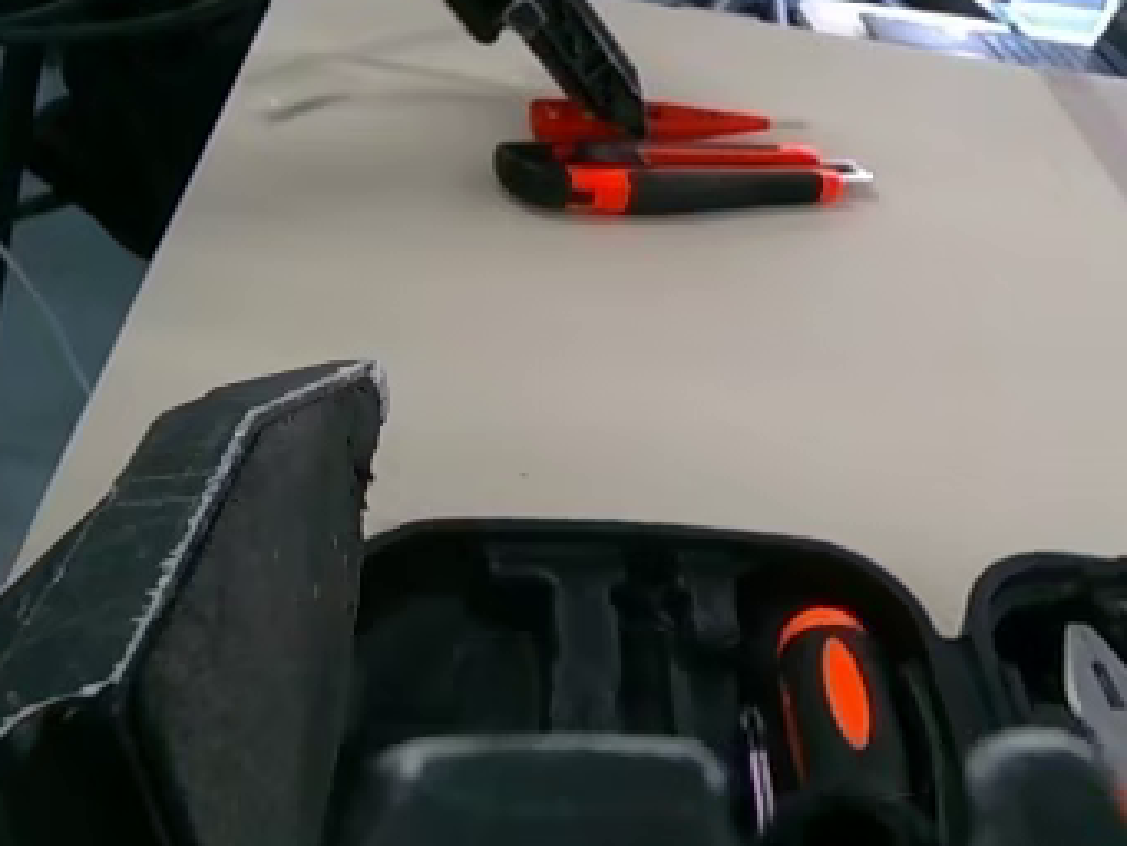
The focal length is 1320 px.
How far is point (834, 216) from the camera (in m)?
0.524
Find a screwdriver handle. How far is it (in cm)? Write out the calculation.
Location: (844, 745)
Edge pixels: (785, 719), (892, 698)
Apparent span = √((892 − 785)² + (719 − 698)²) = 109 px
True span ≈ 2.5 cm
Distance = focal length × true span / apparent span = 1320 × 2.5 / 109 = 30.3 cm
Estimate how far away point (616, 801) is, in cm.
4.9
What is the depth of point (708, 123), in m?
0.553
